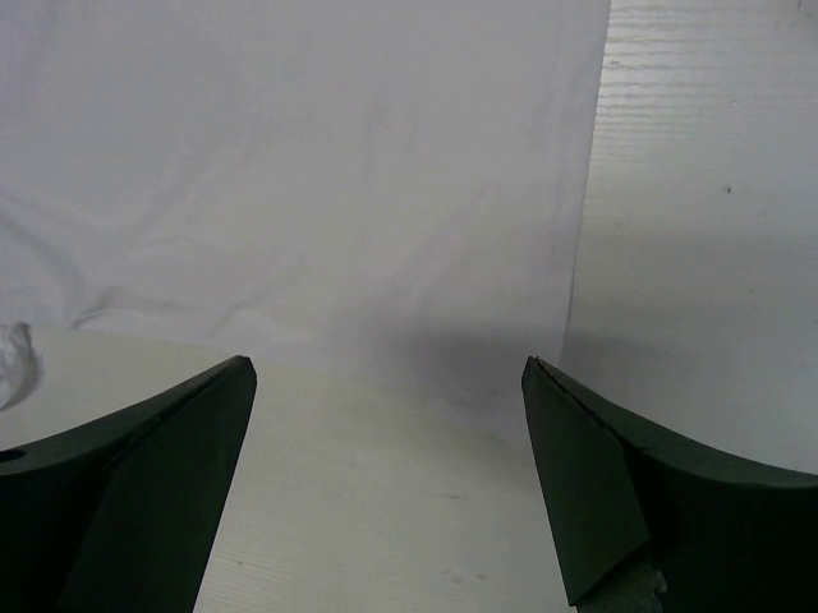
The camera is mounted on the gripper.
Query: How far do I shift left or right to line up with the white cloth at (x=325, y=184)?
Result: 3.7 centimeters to the left to line up with the white cloth at (x=325, y=184).
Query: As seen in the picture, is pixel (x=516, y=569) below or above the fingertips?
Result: In the picture, pixel (x=516, y=569) is below the fingertips.
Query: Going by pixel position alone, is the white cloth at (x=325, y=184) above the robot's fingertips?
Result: Yes.
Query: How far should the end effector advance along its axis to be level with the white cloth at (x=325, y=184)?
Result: Roughly 12.6 centimeters ahead of the tips.
